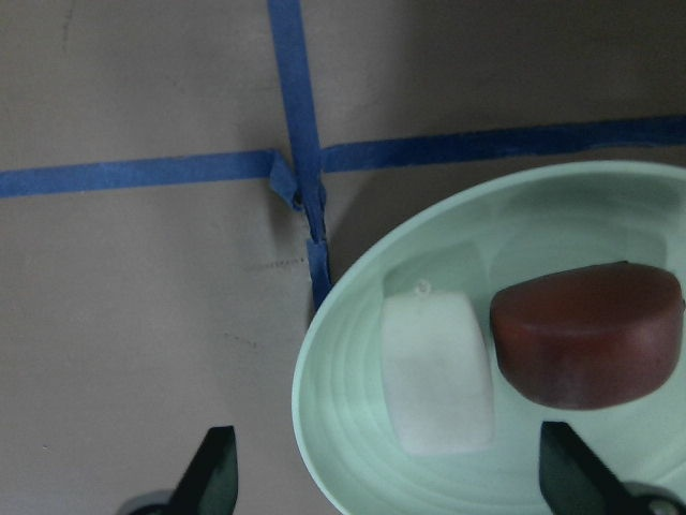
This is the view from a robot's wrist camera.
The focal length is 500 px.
**Question:** Lateral shift needed to align the end effector with the pale green plate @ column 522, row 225?
**Answer:** 5.0 centimeters right

**Question:** remaining TCP advance to the pale green plate?
**Answer:** 2.1 centimeters

**Question:** To have my jaws aim straight at the pale green plate, which way in my camera view: up or down?
**Answer:** up

